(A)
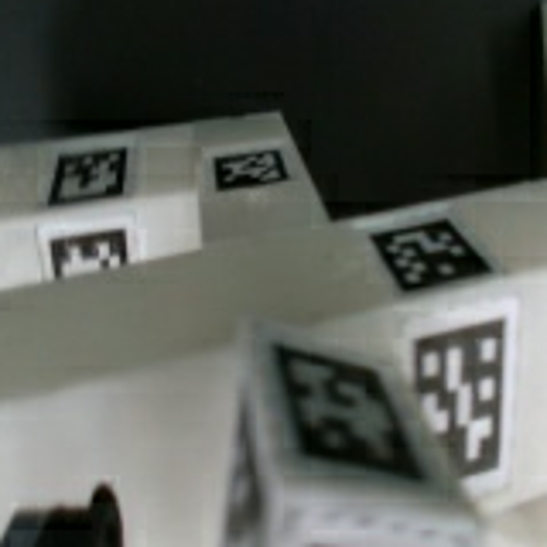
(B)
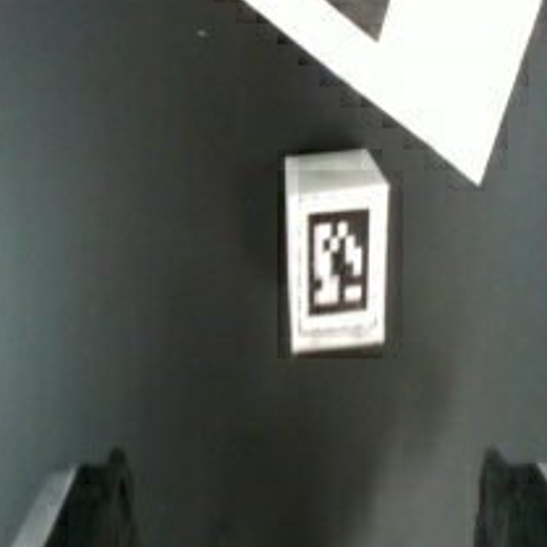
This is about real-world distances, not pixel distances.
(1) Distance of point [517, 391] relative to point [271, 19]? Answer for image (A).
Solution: That's roughly 104 mm.
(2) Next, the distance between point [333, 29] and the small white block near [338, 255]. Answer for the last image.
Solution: Looks like 47 mm.
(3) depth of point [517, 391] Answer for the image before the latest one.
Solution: Point [517, 391] sits about 117 mm away.
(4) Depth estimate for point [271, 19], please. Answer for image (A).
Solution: It's 179 mm away.
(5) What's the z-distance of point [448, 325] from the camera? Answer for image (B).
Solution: Somewhere near 171 mm.
